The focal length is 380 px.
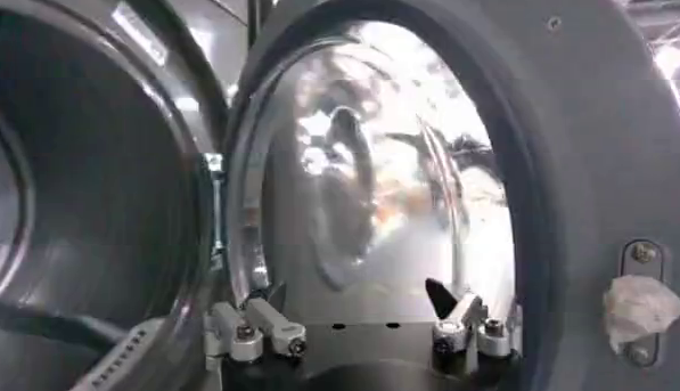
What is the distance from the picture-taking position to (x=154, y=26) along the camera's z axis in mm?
447

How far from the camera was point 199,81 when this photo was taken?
0.50 m

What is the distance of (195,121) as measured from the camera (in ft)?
1.65

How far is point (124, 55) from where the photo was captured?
0.42 metres

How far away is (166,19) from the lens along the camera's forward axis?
44.9 cm

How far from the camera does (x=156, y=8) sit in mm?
433

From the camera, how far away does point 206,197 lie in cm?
51.1

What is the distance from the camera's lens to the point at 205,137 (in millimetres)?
516

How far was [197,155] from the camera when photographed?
50.5 cm
